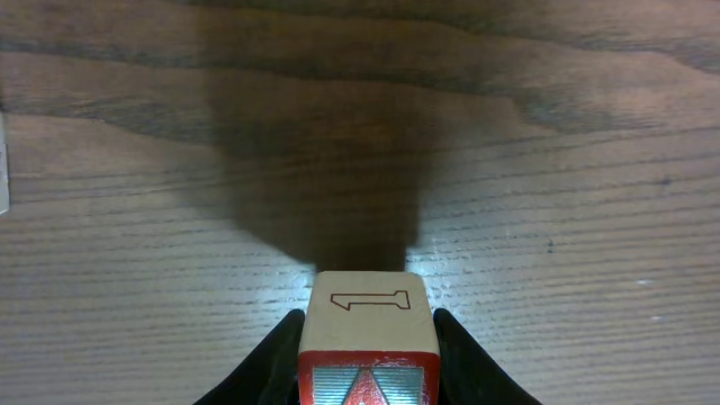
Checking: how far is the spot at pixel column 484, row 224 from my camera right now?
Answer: 110 millimetres.
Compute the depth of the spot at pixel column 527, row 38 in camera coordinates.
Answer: 92 millimetres.
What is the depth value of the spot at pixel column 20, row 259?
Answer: 105 millimetres.
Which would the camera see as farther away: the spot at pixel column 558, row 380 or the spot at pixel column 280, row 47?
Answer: The spot at pixel column 558, row 380.
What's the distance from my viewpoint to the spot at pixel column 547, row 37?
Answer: 92 millimetres.
